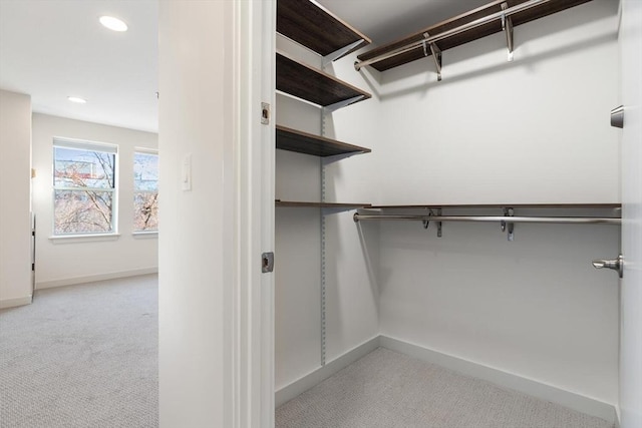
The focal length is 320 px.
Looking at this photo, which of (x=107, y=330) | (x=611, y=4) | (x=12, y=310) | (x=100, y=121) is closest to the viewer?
(x=611, y=4)

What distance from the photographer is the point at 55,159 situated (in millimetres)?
4500

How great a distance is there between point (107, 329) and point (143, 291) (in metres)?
1.41

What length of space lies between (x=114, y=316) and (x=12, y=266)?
143 cm

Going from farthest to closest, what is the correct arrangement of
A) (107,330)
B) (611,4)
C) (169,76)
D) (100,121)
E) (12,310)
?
(100,121) > (12,310) > (107,330) > (611,4) > (169,76)

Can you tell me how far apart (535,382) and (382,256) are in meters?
1.18

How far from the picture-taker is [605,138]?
159cm

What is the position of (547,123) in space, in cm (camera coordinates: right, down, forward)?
(125, -50, 175)

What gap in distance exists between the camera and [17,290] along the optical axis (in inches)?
141

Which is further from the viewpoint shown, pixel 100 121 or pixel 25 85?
pixel 100 121

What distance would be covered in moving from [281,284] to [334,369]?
764 mm

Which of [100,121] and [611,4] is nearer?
[611,4]

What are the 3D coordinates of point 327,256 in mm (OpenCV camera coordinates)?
(43, 275, 2068)

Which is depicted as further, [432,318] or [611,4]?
[432,318]

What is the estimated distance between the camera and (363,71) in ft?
7.52

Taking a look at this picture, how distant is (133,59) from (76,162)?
2.88 m

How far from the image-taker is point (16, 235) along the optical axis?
3543 millimetres

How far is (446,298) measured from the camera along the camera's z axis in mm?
2143

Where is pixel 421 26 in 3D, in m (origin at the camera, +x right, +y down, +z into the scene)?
(0.68, -1.27, 2.14)

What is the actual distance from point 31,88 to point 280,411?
13.4ft

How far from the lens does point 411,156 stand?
2.28m

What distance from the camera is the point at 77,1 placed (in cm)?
195

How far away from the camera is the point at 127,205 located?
5.10 meters
